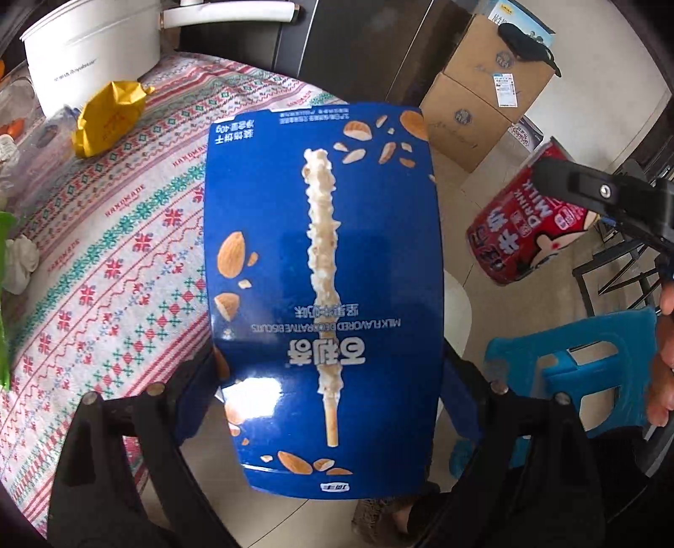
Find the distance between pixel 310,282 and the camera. The camera is 8.7 cm from pixel 310,282.
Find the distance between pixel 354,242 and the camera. The camera is 8.7 cm from pixel 354,242.
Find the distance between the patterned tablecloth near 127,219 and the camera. The camera is 14.8 cm from the patterned tablecloth near 127,219.
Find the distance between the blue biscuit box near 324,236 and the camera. The camera is 8.7 cm from the blue biscuit box near 324,236.
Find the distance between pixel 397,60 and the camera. The camera is 52.1 cm from pixel 397,60.
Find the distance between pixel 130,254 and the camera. The camera is 13.8 cm from pixel 130,254.
